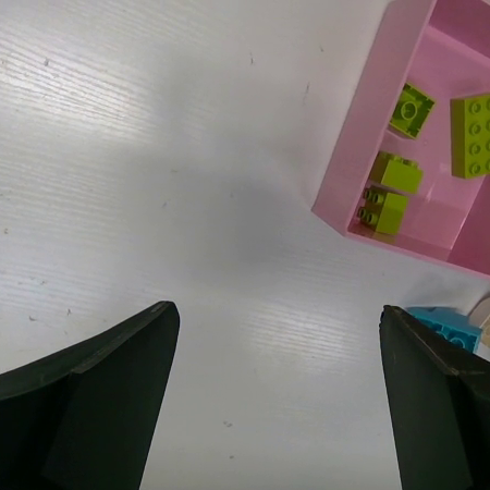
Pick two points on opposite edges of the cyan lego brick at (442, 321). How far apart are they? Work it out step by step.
Actual size ≈ 6.4 cm
Endpoints: (414, 307), (479, 340)
Apparent size = √((479 - 414)² + (340 - 307)²) = 73 px
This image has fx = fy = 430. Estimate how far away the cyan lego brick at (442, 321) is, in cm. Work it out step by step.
Distance = focal length · actual size / apparent size = 430 · 6.4 / 73 = 37.7 cm
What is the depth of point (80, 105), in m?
0.283
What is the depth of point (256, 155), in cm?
32.4
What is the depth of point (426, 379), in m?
0.095
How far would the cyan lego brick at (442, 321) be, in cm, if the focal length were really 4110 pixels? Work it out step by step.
Distance = focal length · actual size / apparent size = 4110 · 6.4 / 73 = 360.3 cm
